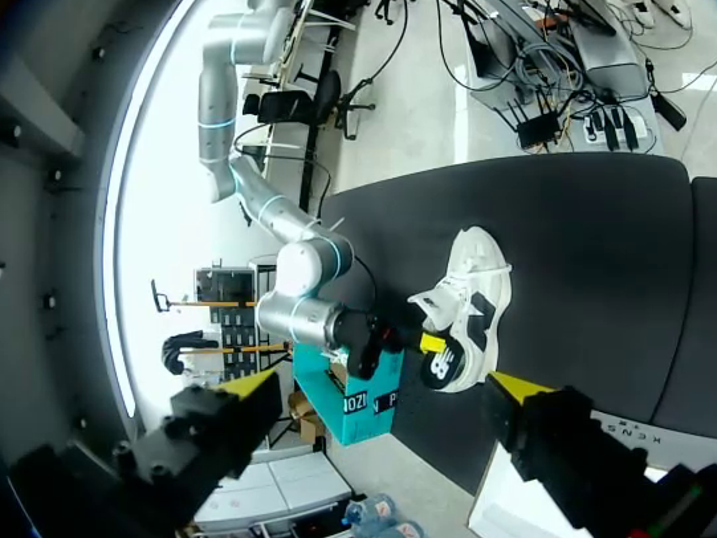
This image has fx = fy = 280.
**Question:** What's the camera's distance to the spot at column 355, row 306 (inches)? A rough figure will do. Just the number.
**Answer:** 35

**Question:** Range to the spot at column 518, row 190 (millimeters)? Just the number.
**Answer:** 408

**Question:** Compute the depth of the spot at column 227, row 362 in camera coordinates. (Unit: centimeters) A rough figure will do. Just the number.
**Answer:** 277

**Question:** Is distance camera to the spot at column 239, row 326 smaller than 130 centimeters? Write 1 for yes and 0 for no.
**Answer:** 0

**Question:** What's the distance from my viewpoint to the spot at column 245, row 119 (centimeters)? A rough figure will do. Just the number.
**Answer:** 277

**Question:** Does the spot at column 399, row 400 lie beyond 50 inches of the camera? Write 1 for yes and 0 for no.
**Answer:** 0

